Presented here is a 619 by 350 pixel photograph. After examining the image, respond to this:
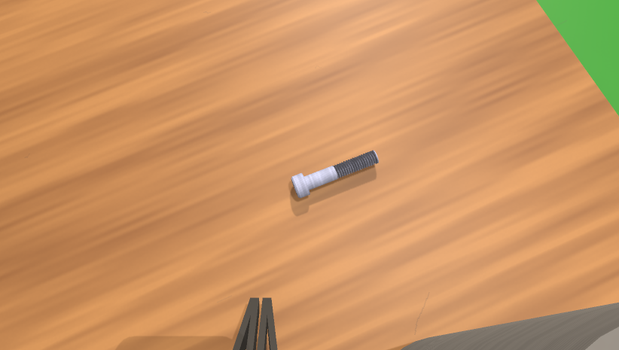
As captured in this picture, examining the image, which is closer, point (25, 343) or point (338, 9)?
point (25, 343)

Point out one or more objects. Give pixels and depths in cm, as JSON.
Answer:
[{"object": "bolt", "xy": [332, 173], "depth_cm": 14.8}]

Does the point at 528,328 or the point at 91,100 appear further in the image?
the point at 91,100

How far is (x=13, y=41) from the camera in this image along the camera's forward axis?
0.17 metres

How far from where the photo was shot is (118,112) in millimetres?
163

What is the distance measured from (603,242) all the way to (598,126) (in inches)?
1.61

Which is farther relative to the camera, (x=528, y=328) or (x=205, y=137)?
(x=205, y=137)

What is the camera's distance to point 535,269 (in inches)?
5.68

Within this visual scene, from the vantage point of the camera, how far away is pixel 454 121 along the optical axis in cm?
16.0

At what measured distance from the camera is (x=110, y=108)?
0.537ft

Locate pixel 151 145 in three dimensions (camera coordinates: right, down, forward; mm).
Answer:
(-56, -10, 159)

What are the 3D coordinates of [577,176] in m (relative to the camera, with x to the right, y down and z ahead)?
(0.091, 0.000, 0.153)

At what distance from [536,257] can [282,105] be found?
99 millimetres

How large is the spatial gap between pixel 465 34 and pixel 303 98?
6.6cm

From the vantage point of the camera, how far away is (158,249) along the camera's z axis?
14.8 centimetres

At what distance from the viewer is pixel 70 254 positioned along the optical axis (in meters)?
0.15

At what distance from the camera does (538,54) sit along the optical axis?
16.7 centimetres

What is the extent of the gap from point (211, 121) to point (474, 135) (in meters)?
0.09
